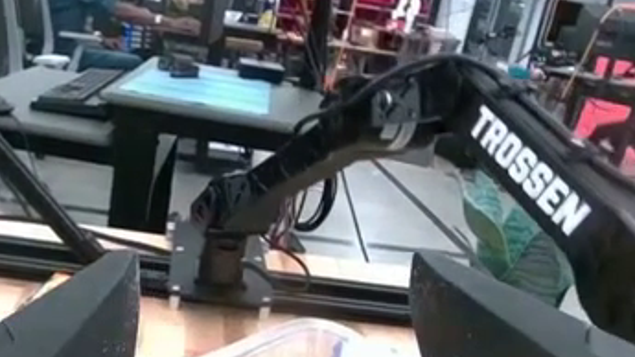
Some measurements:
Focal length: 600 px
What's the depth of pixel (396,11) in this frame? Approx. 537.9 cm
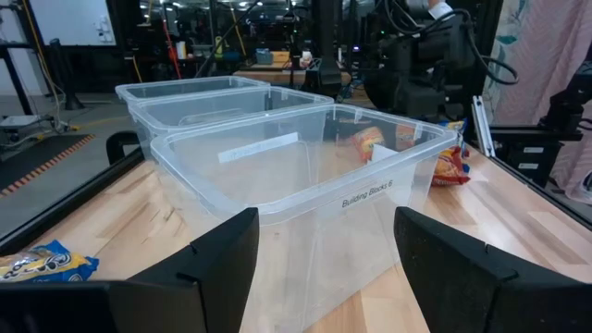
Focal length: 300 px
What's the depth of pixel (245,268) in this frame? Approx. 8.8 cm
